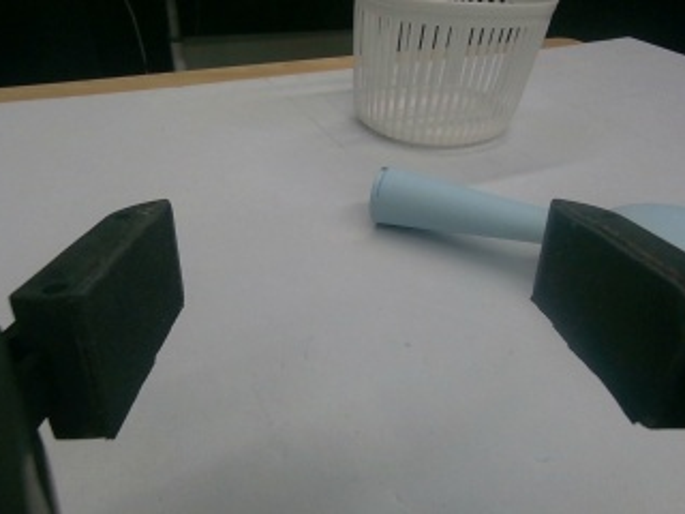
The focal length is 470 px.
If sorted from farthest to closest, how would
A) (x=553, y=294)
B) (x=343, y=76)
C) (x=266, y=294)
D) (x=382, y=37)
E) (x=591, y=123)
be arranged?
(x=343, y=76), (x=591, y=123), (x=382, y=37), (x=266, y=294), (x=553, y=294)

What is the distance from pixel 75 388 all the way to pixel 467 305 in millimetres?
173

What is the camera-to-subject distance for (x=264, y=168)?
0.970 ft

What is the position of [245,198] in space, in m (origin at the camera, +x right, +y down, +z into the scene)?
(-0.056, -0.034, 0.267)

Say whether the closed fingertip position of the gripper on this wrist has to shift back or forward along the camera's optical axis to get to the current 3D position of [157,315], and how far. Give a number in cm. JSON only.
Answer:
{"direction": "back", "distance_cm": 1.7}

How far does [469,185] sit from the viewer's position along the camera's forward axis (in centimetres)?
30.0

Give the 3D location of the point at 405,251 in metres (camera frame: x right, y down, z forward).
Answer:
(0.032, -0.003, 0.240)

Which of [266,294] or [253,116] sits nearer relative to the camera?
[266,294]

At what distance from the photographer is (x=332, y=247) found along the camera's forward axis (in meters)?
0.24

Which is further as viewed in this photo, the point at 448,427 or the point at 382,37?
the point at 382,37

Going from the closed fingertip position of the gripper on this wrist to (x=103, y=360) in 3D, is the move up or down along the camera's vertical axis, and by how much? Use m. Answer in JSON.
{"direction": "down", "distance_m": 0.021}

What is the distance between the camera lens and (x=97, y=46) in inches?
53.78

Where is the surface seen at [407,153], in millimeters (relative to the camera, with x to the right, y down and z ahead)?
(46, -73, 329)

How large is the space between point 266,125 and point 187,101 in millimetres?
77

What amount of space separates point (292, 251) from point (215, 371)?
0.257 ft

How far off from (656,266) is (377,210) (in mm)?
171

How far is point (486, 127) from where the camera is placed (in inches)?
13.23

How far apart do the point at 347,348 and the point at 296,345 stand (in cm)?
2.1

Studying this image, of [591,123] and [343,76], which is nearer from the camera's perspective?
[591,123]

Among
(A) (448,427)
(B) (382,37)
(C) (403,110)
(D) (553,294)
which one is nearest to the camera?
(D) (553,294)

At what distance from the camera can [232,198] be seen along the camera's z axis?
10.48 inches

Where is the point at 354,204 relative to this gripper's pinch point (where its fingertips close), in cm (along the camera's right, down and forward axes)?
(0.3, -2.6, 16.3)

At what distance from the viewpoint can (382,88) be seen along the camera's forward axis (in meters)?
0.32

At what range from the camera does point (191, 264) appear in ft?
0.72

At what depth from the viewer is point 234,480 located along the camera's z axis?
0.14 m

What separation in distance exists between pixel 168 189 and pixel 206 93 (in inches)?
6.16

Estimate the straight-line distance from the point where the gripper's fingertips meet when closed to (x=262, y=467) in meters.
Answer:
0.09
